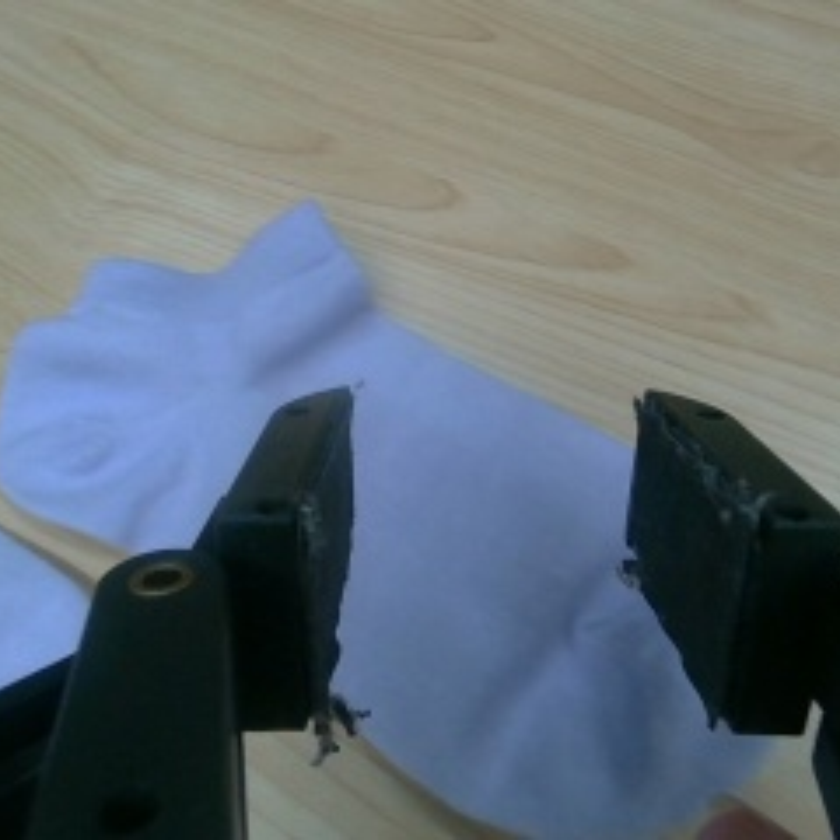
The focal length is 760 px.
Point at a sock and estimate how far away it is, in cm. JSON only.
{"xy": [509, 670], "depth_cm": 16.2}
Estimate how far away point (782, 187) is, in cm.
21.3
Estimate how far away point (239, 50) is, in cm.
23.8
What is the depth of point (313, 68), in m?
0.235
